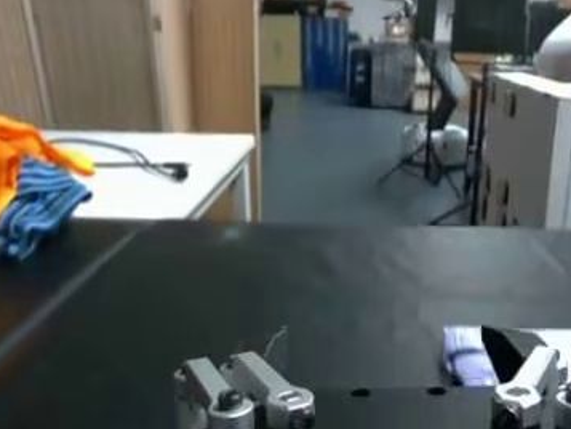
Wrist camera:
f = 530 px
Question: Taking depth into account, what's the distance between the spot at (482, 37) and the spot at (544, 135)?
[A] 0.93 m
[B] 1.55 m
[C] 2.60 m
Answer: A

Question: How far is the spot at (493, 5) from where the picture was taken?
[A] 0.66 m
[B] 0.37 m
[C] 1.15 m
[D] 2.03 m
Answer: D

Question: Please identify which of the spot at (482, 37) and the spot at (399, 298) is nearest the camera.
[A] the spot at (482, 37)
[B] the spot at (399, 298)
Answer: B

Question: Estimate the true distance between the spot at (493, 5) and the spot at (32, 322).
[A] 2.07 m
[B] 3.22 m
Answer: A

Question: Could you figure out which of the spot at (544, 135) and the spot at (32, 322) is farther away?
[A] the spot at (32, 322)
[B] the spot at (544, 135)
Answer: B

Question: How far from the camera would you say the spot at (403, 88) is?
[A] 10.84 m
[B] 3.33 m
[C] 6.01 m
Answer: C

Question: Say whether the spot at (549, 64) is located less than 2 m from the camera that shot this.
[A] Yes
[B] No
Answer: B

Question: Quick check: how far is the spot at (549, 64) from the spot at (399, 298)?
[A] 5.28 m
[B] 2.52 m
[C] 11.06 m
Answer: B

